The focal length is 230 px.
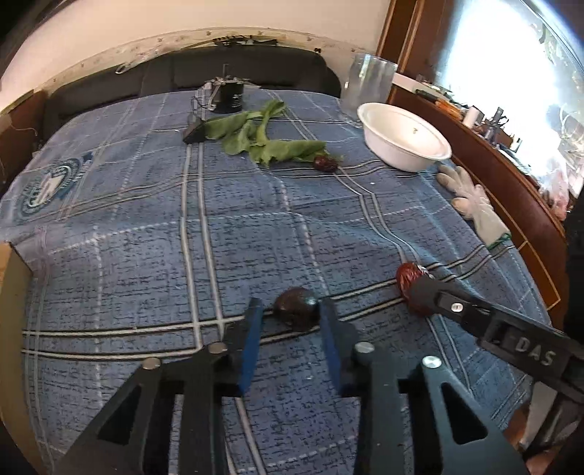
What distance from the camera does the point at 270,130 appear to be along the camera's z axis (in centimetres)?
28.1

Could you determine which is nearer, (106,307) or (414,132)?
(106,307)

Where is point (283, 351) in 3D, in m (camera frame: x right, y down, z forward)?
(-0.004, 0.058, 0.115)

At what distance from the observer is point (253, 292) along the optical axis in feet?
0.439

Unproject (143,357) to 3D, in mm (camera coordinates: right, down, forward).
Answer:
(-83, 63, 95)

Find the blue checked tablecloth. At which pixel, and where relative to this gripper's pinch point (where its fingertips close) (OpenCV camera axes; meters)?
(146, 226), offset (-0.096, -0.048, -0.003)

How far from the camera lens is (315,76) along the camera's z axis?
3.015 feet

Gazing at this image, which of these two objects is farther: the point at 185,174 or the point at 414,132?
the point at 414,132

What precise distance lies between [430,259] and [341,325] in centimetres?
12.4

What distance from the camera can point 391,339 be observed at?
127 millimetres

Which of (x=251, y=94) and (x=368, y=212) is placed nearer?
(x=368, y=212)

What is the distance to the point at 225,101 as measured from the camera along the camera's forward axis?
0.968 feet

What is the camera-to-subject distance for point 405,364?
67mm

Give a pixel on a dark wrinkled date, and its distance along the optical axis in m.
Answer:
(408, 277), 0.143 m

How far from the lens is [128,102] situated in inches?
13.14

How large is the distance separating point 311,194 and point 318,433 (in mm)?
178

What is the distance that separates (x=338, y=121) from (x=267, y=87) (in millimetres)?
856

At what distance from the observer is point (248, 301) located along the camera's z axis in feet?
0.425

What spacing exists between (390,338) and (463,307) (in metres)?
0.053
